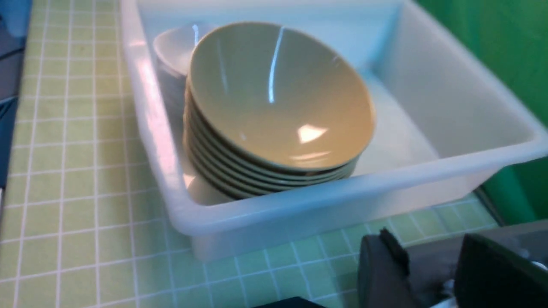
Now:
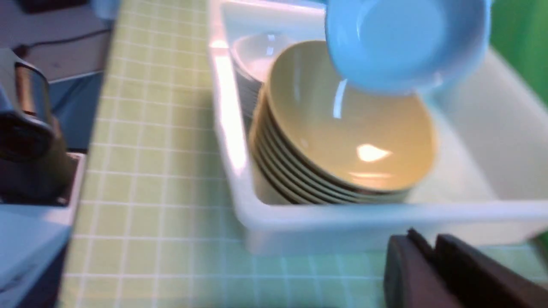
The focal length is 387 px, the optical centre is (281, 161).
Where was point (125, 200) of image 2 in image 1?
[54, 230]
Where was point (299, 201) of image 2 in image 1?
[243, 196]
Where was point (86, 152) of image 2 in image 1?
[5, 186]
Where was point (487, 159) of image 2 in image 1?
[428, 123]
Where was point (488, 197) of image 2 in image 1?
[434, 160]
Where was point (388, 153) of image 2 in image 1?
[327, 129]
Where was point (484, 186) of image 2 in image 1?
[429, 150]
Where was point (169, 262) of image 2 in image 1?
[114, 288]
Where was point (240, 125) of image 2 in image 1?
[165, 126]
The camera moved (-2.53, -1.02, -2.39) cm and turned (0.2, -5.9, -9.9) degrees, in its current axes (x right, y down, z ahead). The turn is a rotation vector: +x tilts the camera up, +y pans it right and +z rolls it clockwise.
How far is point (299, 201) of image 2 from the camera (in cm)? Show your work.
Same point in image 1: (243, 196)
Lens distortion: small
Without the rotation = (243, 196) rotated by (-0.2, 5.9, 9.9) degrees = (277, 194)
Shift in x = 277 - 299 = -22 px
Pixels from centre = 277 - 281 = -4 px
Depth = (focal length * move right - pixels from centre * move ahead) / shift = (387 * (-2.53) - (-4) * (-2.39)) / (-22) = (-979.11 - 9.56) / (-22) = -988.67 / (-22) = 44.9 cm
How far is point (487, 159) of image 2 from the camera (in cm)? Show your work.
Same point in image 1: (428, 123)
Lens distortion: small
Without the rotation = (428, 123) rotated by (-0.2, 5.9, 9.9) degrees = (480, 153)
Shift in x = 480 - 487 = -7 px, too small to triangulate
Depth: about 69.8 cm
